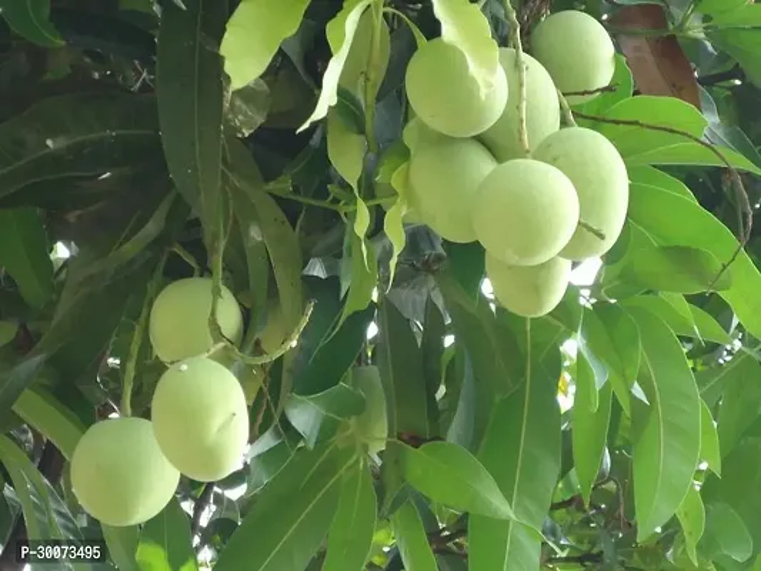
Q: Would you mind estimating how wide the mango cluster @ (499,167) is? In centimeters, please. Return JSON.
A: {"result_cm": 17.3}
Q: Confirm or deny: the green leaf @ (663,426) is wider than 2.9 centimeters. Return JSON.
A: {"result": true}
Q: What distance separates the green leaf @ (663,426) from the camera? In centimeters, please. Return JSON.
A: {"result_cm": 130.5}
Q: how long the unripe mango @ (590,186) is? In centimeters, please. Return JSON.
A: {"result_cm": 8.2}
